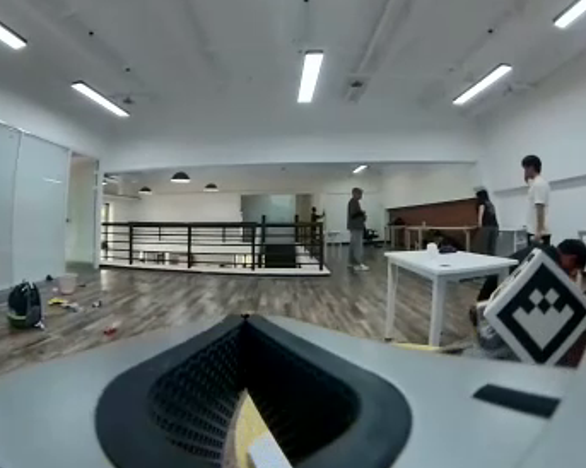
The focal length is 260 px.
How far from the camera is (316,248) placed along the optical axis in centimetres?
518.2

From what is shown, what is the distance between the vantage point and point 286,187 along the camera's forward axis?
5.254 m

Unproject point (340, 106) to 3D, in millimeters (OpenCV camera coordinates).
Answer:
(964, -2356, 4539)

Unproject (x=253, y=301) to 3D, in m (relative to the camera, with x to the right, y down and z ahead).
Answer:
(-0.466, 0.839, 3.161)

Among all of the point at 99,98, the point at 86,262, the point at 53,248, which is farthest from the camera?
the point at 86,262

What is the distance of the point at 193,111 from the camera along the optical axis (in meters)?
4.380

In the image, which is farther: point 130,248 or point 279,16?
point 130,248

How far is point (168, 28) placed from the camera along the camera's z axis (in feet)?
8.050

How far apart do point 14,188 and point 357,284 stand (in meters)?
5.199

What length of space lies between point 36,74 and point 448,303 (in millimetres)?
6364

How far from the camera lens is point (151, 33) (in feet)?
8.126

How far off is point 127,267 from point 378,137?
544.8cm

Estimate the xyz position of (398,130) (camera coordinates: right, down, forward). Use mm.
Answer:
(2053, -1883, 4596)

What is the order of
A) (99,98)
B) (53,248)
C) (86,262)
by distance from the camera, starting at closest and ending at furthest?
1. (99,98)
2. (53,248)
3. (86,262)

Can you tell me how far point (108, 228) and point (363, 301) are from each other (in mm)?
4879

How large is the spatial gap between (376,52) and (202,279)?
450.1 centimetres

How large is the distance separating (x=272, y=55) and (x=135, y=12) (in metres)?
2.049

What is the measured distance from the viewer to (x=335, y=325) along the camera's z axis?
2483 mm

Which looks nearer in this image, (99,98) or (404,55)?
(99,98)

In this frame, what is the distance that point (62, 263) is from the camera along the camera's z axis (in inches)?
130.30

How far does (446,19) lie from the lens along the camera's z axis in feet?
8.243

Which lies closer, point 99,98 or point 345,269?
point 99,98

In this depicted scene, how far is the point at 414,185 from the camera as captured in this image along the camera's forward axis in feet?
17.083
